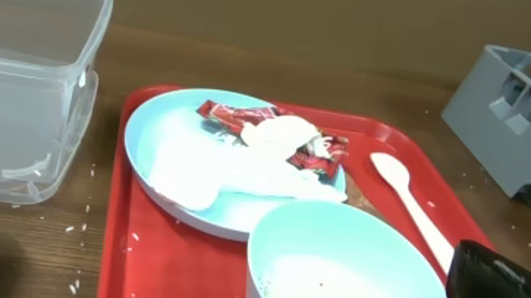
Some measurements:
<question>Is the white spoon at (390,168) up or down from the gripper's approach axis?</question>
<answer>The gripper should go down.</answer>
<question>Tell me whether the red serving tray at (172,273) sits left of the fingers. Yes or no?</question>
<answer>yes</answer>
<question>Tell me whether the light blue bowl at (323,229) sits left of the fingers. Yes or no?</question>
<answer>no</answer>
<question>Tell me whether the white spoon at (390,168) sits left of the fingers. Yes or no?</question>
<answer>no</answer>
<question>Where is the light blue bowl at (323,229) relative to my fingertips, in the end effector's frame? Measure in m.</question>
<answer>You'd move 0.070m right, 0.148m down and 0.176m forward.</answer>
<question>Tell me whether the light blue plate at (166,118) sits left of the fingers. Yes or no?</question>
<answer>yes</answer>
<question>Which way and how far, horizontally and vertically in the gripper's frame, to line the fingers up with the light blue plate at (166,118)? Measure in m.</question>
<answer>It's 0.047m left and 0.130m down.</answer>
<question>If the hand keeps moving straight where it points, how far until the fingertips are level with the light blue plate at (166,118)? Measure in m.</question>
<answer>About 0.300m along the axis.</answer>
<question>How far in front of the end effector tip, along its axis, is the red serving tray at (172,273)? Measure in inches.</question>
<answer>Around 5.8in forward.</answer>
